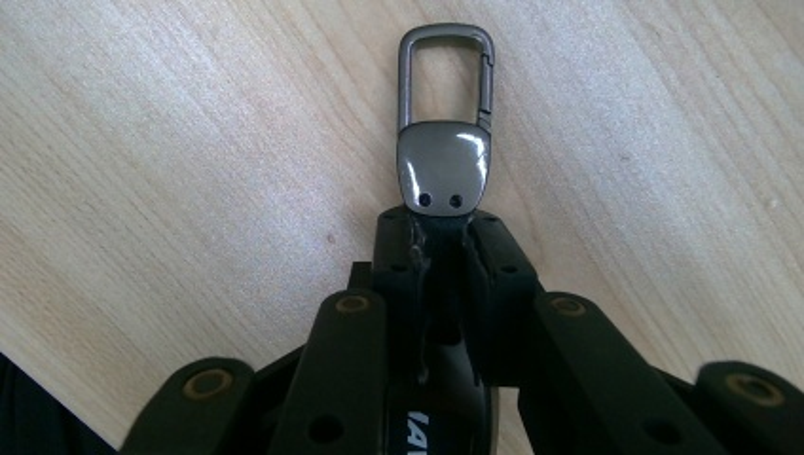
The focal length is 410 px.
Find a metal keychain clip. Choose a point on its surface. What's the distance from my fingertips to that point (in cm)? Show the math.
Where the fingertips would meet: pixel (433, 251), depth: about 11.2 cm
Metal keychain clip: pixel (444, 146), depth: about 8.1 cm
Ahead = object depth - fingertip depth = 8.1 - 11.2 = -3.1 cm
Right of the fingertips: about 0.0 cm
Down from the fingertips: about -2.2 cm
Distance = sqrt(ahead^2 + right^2 + down^2) = sqrt((-3.1)^2 + 0.0^2 + (-2.2)^2) = 3.8 cm
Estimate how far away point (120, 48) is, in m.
0.10
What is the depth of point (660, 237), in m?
0.11
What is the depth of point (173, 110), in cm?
10.0
